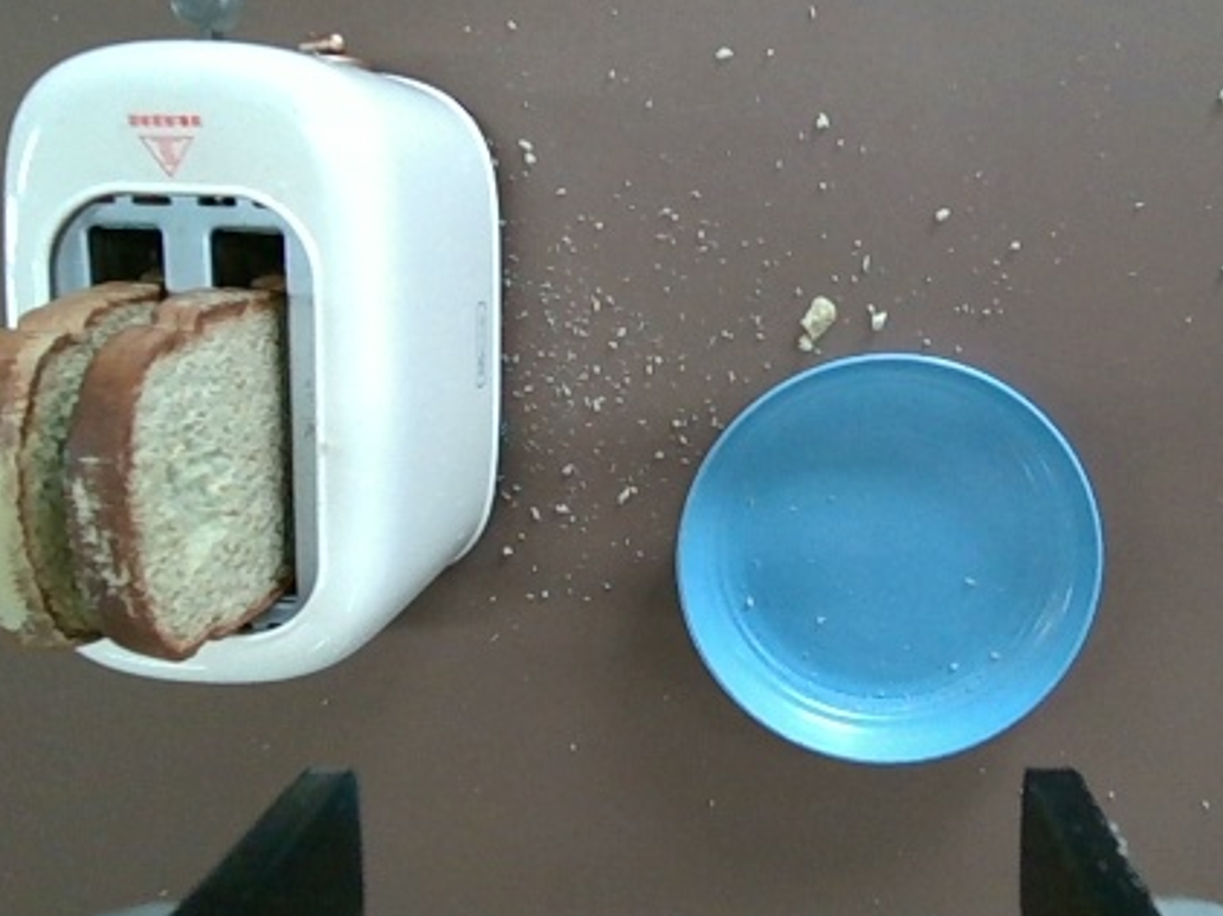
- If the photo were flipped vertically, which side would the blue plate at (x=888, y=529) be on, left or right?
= right
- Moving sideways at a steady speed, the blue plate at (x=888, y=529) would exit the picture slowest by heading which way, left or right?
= left
